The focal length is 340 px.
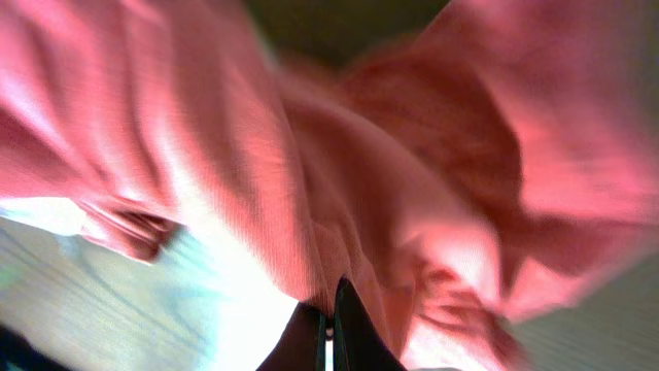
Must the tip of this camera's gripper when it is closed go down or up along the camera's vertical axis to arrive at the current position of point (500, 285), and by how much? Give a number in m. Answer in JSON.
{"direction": "down", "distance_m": 0.027}

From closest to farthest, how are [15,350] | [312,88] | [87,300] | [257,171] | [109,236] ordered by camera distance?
1. [257,171]
2. [312,88]
3. [109,236]
4. [87,300]
5. [15,350]

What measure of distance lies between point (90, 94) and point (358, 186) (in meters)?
0.169

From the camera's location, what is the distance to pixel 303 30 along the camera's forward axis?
7.70 inches

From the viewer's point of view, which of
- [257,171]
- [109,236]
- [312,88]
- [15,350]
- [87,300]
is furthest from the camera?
[15,350]

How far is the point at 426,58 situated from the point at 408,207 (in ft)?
0.269

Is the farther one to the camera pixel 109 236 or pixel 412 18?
pixel 109 236

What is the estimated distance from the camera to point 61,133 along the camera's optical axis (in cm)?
20.7

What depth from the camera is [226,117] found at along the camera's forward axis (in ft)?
0.598

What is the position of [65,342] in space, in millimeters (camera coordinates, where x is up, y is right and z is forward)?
(-165, -271, 344)

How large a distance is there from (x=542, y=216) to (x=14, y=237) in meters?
0.434

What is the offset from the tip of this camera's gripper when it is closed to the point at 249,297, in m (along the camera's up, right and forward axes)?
(-0.056, -0.061, 0.172)

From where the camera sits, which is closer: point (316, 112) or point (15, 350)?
point (316, 112)

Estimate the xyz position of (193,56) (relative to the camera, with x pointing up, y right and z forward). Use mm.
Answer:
(73, -76, 189)

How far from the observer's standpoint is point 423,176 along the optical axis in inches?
7.49

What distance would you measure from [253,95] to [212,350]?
23.5cm

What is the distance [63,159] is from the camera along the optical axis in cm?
21.9

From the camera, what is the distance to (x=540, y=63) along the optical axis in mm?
165

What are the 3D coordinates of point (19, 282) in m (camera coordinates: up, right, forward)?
(-0.099, -0.307, 0.331)

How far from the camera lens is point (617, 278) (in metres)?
0.198

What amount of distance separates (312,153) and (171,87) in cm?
8.7

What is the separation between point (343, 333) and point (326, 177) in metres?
0.128

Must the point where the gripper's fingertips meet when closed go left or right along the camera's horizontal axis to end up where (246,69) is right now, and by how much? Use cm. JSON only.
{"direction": "left", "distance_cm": 4.5}

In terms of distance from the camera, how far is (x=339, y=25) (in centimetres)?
19.1

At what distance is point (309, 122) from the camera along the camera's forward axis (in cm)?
19.1

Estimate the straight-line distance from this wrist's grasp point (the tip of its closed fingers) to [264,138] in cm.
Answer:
10.7

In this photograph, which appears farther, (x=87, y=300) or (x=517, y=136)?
(x=87, y=300)
